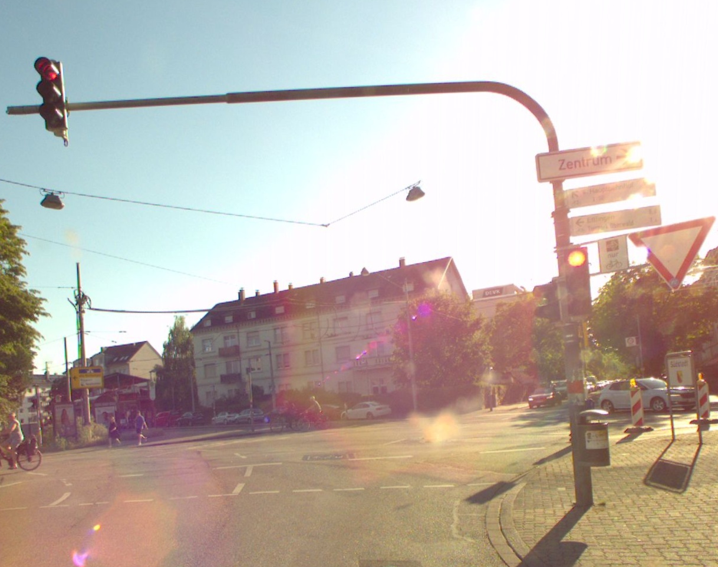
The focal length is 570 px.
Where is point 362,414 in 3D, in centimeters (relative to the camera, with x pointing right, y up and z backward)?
(12, -1024, -4449)

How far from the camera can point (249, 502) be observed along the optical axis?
7.95 m

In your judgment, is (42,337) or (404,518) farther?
(42,337)

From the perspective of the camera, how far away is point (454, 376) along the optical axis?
4793 cm

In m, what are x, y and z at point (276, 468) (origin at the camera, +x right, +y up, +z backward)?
(-1.78, -3.86, -11.60)

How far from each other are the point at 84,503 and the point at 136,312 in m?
24.5

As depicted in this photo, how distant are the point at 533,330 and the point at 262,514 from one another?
74.8 meters

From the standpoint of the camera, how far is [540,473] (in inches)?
369

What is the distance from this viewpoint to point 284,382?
73.2m

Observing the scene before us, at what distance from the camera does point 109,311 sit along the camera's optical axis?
31669 mm

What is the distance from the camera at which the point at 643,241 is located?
715 cm

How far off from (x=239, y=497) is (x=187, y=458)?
286 inches

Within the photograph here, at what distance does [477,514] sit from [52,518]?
5.89 m

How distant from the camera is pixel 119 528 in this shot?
255 inches

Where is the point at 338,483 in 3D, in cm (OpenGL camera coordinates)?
(-38, -338, -945)

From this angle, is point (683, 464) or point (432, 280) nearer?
point (683, 464)

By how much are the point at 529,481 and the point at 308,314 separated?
212ft

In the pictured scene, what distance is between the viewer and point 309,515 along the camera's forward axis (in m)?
7.02

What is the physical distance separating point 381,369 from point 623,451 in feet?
188

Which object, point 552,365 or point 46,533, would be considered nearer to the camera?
point 46,533

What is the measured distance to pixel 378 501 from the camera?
25.3ft

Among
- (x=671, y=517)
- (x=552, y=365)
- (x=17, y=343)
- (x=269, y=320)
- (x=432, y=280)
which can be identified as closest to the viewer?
(x=671, y=517)

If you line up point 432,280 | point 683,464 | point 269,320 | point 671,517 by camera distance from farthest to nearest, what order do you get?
1. point 269,320
2. point 432,280
3. point 683,464
4. point 671,517
